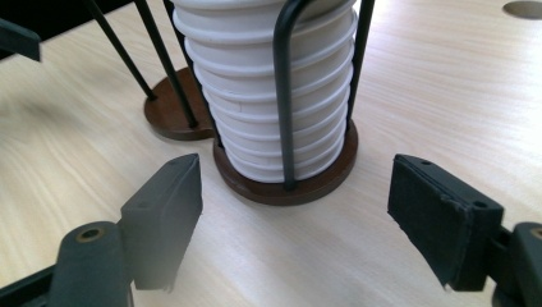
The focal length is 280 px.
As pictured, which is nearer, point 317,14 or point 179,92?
point 317,14

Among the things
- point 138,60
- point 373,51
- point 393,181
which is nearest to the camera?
point 393,181

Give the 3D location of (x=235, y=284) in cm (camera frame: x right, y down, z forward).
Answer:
(-1.9, 7.3, 15.3)

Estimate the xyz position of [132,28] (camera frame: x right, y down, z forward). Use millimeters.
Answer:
(-208, -187, 416)

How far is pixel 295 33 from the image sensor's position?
0.106 meters

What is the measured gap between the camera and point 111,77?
1.072ft

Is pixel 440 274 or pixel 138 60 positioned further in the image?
pixel 138 60

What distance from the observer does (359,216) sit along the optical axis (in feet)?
0.551

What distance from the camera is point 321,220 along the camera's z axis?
0.170m

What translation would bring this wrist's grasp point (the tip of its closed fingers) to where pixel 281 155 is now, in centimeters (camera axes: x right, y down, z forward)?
(-0.3, -0.5, 4.3)

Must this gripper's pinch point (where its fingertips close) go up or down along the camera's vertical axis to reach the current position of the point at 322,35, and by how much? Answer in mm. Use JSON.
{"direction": "up", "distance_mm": 55}

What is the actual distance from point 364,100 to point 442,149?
0.073 metres

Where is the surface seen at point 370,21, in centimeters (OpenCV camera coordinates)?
(5.0, -6.6, 13.9)

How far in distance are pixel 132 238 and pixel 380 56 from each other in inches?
10.90

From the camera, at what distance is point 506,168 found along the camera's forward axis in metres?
0.176

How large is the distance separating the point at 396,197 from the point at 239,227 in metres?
0.106

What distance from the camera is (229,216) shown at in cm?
18.1

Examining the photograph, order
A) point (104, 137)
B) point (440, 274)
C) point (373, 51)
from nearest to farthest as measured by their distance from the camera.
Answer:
point (440, 274) < point (104, 137) < point (373, 51)

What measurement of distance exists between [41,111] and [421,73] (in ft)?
1.279

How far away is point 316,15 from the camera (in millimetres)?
107

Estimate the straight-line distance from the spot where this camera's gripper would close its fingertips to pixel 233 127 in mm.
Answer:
53

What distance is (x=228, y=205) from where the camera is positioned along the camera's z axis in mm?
187

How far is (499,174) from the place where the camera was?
6.86 inches

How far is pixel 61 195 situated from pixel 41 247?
4.3cm

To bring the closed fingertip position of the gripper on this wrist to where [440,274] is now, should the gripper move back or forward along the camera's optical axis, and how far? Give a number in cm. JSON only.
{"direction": "back", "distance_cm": 3.6}

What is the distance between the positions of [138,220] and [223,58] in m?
0.075

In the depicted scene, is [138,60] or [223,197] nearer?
[223,197]
